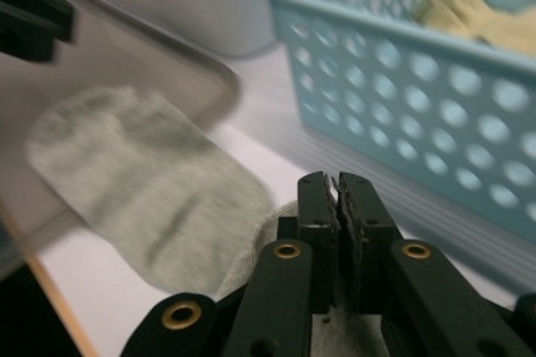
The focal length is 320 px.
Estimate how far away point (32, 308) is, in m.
0.149
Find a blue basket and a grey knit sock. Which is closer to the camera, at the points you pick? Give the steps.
Blue basket: at (489, 122), depth: about 11.5 cm
Grey knit sock: at (164, 195), depth: about 17.1 cm
Depths: 11.5 < 17.1
Closer to the camera: blue basket
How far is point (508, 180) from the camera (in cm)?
12.6
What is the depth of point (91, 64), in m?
0.269
